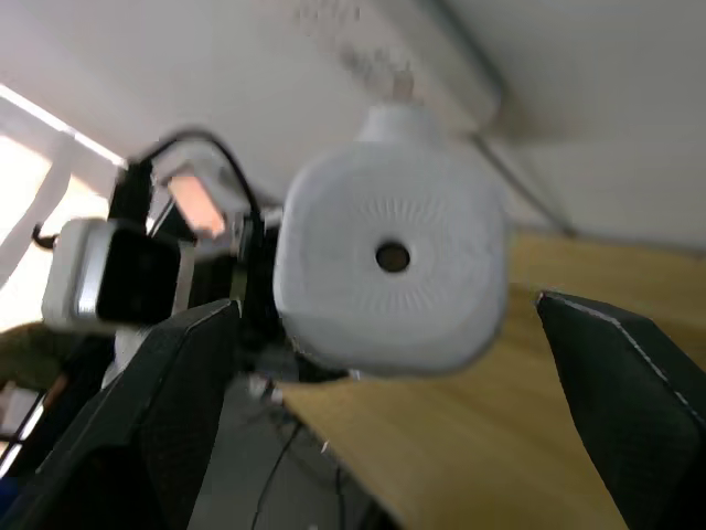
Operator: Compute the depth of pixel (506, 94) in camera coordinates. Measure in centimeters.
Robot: 28.6
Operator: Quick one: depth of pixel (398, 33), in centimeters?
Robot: 23.5
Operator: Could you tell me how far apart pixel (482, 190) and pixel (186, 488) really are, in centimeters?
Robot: 8.7
